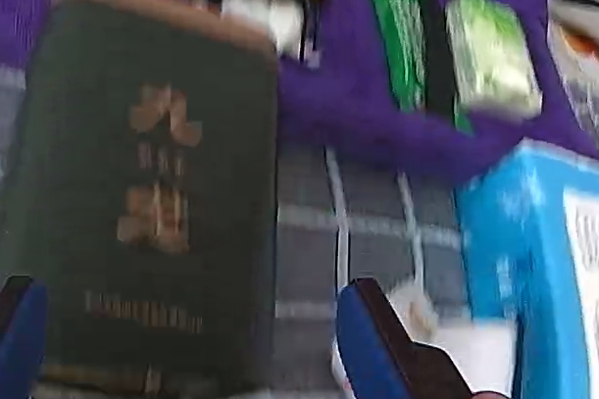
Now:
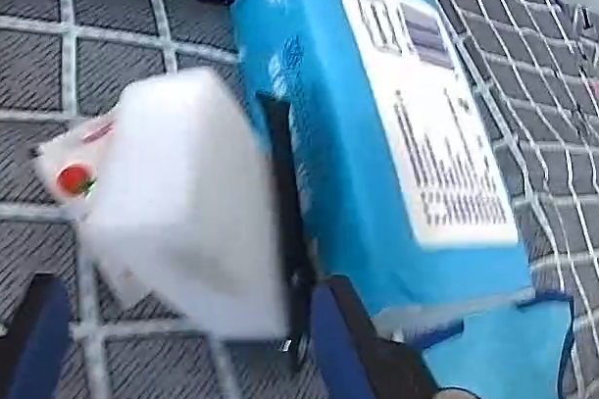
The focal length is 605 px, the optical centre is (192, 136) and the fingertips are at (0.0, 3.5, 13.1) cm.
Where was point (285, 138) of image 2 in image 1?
[520, 353]
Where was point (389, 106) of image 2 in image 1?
[591, 318]
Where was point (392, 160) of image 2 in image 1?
[589, 369]
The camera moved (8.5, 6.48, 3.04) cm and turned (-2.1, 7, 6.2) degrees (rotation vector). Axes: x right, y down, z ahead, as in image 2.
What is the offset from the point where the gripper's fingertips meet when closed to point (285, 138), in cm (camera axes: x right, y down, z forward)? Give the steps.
Same point in image 1: (520, 353)
Lens distortion: too large to triangulate
Estimated depth ≈ 19.6 cm
Right of the camera = (x - centre x) · depth / focal length = (285 - 192) · 19.6 / 605 = 3.0 cm
Down from the camera = (y - centre y) · depth / focal length = (138 - 136) · 19.6 / 605 = 0.1 cm
From the fingertips = (right, down, depth) - fingertips = (3.0, 0.1, 19.6) - (0.0, 3.5, 13.1) = (3.0, -3.4, 6.5) cm
If I closed now, would that point be between the fingertips? no
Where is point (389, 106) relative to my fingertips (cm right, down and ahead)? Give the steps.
Same point in image 1: (591, 318)
Lens distortion: too large to triangulate
Estimated depth ≈ 20.7 cm
Right of the camera ≈ 7.0 cm
Down from the camera ≈ -1.1 cm
From the fingertips = (right, down, depth) - fingertips = (7.0, -1.1, 20.7) - (0.0, 3.5, 13.1) = (7.0, -4.6, 7.6) cm
If I closed now, would that point be between the fingertips? no
